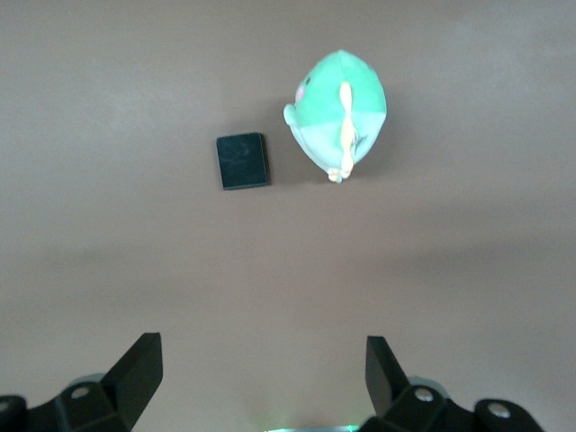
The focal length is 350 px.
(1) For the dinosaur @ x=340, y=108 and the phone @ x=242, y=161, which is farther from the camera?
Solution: It's the phone.
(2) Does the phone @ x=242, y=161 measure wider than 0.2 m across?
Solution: no
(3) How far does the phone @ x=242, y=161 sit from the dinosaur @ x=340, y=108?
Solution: Around 0.225 m.
